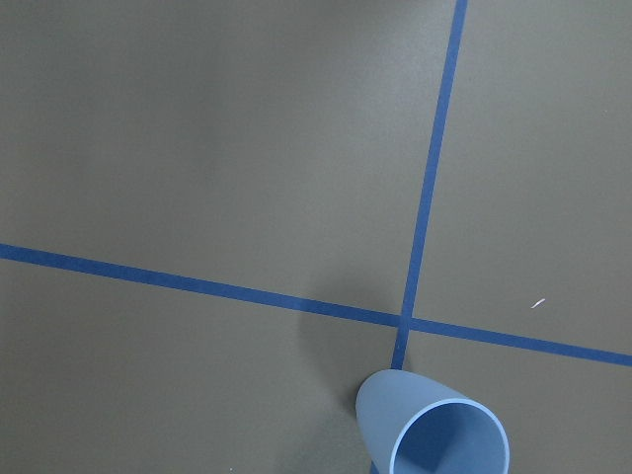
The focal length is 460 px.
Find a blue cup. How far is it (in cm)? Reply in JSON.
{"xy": [433, 443], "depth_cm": 33.5}
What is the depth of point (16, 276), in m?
0.32
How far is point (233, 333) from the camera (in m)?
0.35
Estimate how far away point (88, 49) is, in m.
0.33
